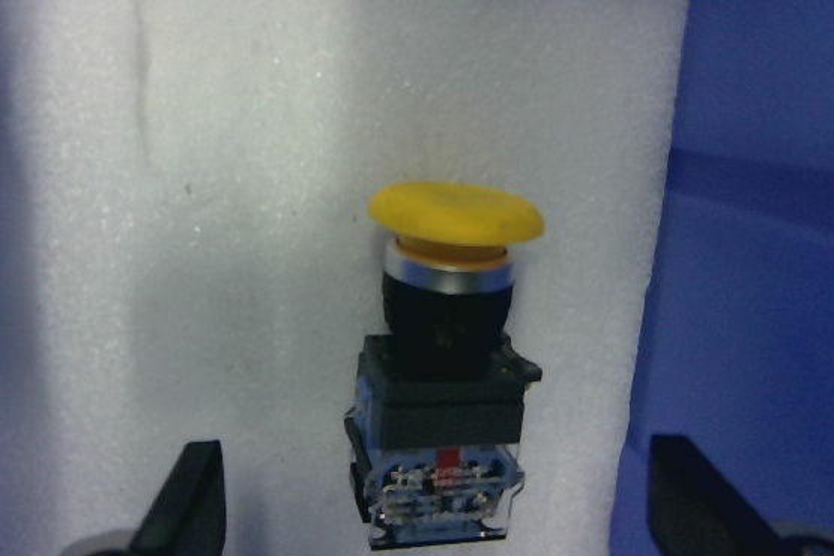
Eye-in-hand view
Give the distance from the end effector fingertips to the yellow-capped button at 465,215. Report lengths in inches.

Approximately 2.3 inches.

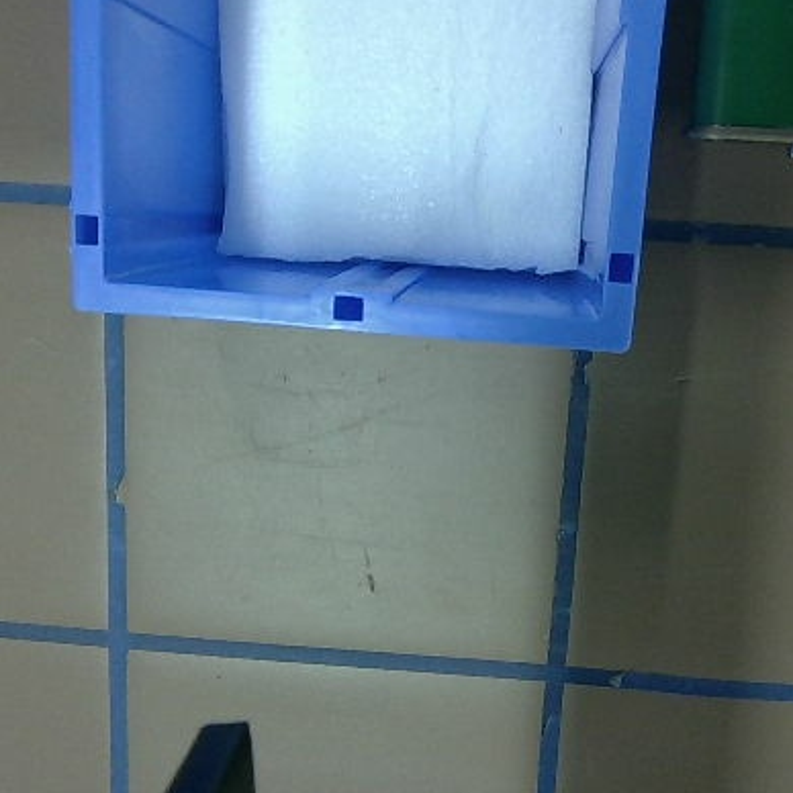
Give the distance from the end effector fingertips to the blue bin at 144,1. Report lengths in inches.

Approximately 12.1 inches.

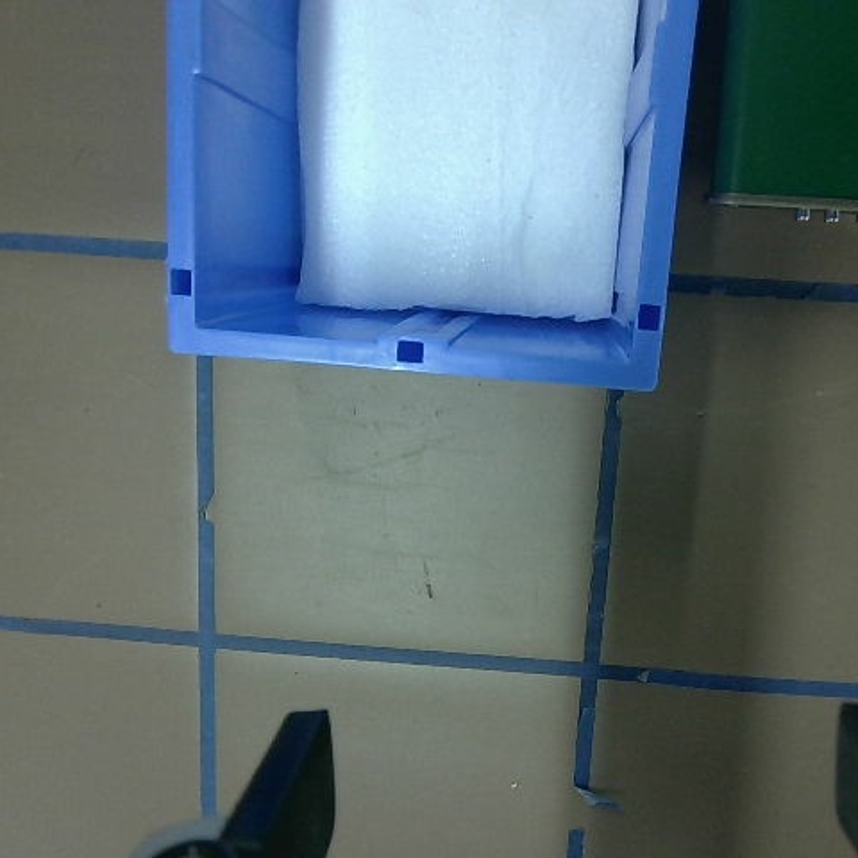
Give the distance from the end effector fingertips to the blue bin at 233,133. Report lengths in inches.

Approximately 11.9 inches.

